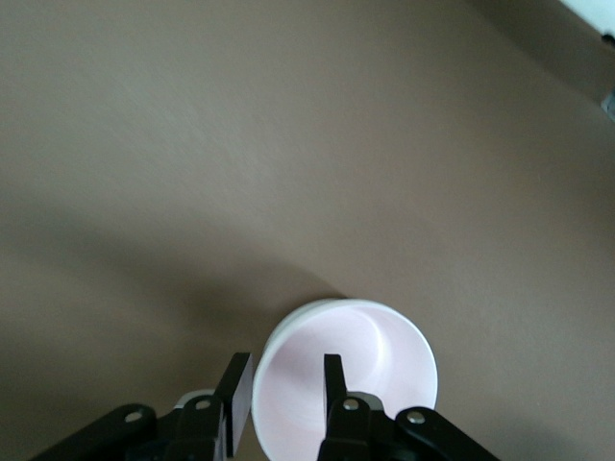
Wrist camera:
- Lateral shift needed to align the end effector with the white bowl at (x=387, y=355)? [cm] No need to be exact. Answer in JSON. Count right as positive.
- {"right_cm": 6}
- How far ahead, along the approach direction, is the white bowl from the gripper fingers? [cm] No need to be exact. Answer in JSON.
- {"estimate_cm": 9}
